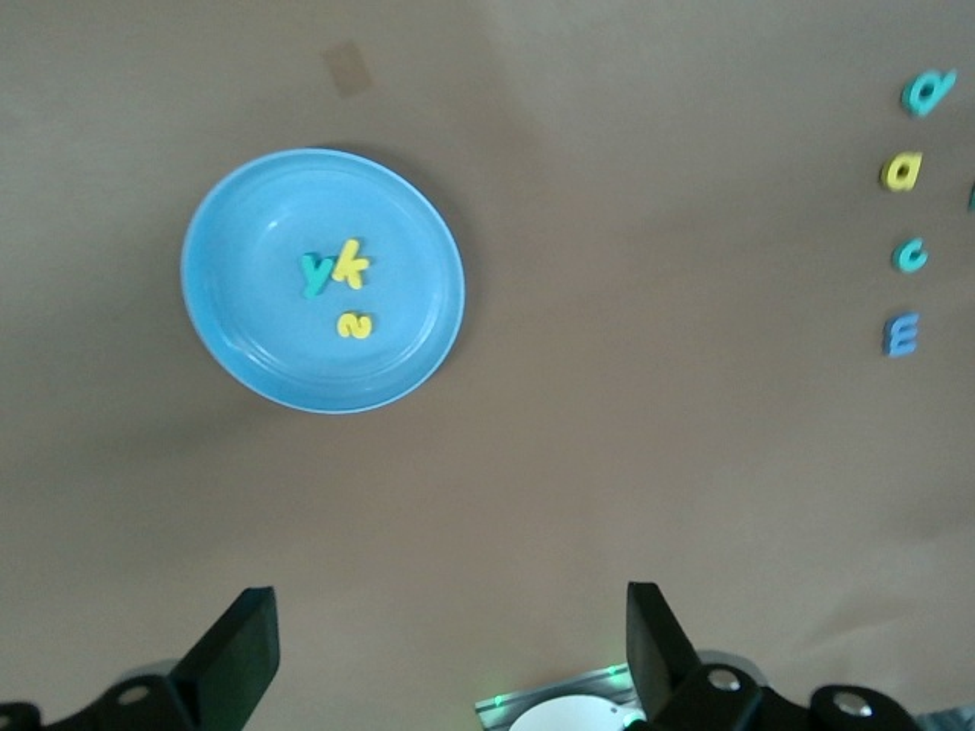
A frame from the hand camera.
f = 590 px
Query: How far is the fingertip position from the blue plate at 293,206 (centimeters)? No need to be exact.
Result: 33 centimeters
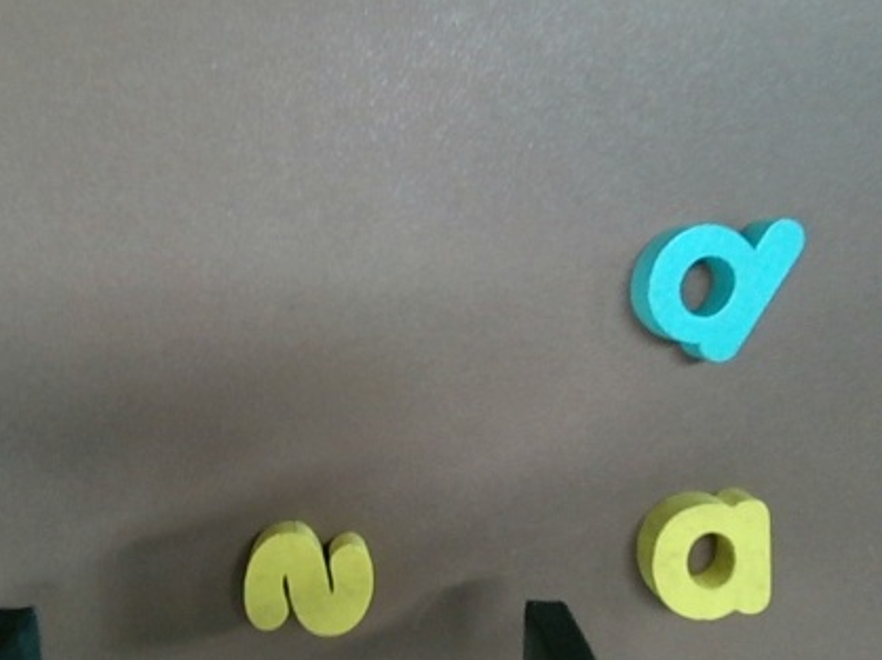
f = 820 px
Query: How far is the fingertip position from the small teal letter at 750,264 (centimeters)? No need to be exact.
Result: 12 centimeters
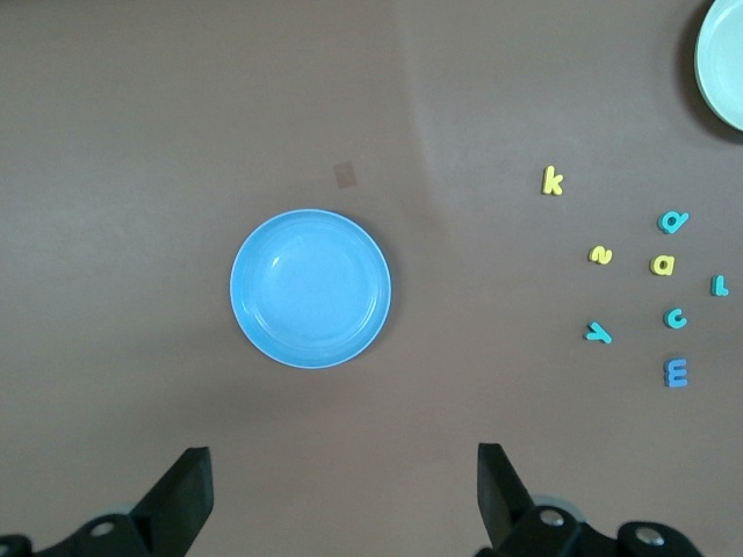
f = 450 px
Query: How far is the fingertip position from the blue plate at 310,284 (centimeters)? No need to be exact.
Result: 42 centimeters
